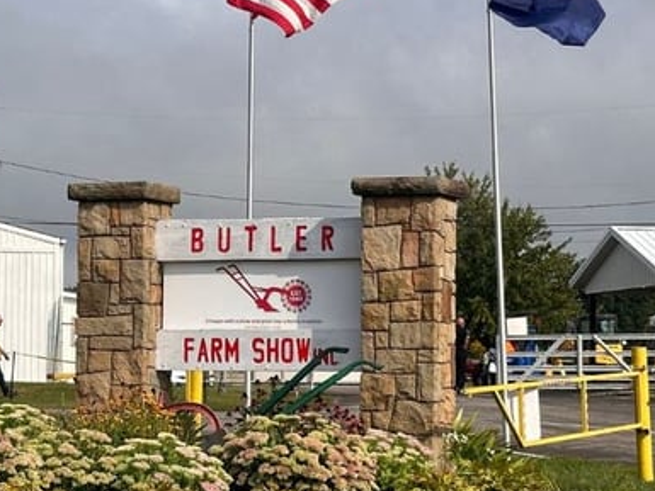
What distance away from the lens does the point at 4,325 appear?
4343 centimetres

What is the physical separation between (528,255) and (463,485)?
40331 mm

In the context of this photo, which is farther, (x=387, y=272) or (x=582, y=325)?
(x=582, y=325)

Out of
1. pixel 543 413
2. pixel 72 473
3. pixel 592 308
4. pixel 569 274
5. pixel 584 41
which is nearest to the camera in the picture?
pixel 72 473

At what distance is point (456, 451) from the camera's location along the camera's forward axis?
45.6 ft

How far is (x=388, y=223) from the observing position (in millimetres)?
13879

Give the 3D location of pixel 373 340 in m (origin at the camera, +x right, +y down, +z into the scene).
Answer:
(0.38, 0.78, 13.89)

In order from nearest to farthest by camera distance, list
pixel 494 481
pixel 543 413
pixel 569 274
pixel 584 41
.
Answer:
pixel 494 481 → pixel 584 41 → pixel 543 413 → pixel 569 274

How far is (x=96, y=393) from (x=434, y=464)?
320 centimetres

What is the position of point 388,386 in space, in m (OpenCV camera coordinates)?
(0.50, 1.15, 13.77)

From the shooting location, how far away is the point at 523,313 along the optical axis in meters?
51.4

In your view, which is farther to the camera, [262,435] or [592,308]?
[592,308]

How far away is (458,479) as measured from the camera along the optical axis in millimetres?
12338

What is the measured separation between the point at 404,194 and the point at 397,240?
1.25 ft

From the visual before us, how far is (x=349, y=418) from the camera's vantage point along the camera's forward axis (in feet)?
42.9

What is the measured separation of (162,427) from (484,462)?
278 centimetres

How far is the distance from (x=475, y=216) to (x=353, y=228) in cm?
3691

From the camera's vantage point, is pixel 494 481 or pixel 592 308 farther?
pixel 592 308

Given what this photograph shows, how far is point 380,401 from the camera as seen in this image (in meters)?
13.8

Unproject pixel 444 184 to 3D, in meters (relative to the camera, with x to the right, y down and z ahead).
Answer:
(0.96, -0.50, 13.81)

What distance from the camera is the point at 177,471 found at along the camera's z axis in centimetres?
1082

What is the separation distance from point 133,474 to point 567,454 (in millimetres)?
10401

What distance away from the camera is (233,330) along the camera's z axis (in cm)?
1455
